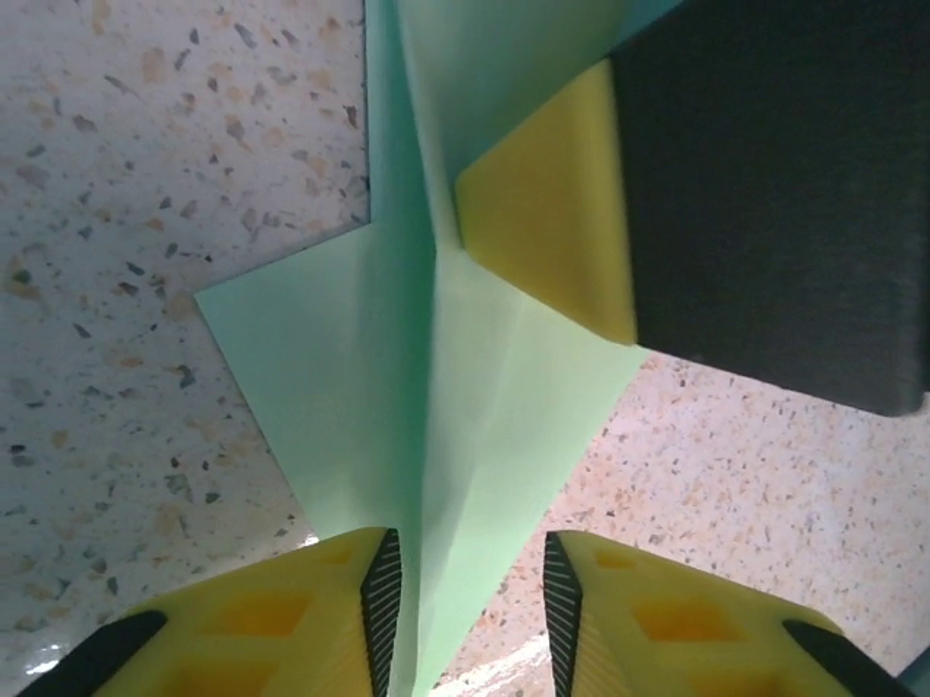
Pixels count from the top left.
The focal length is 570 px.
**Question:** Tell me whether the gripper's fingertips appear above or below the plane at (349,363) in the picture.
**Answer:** Below.

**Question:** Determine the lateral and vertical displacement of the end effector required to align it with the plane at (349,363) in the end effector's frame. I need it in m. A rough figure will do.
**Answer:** Left by 0.02 m and up by 0.02 m.

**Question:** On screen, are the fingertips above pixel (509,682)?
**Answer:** Yes.

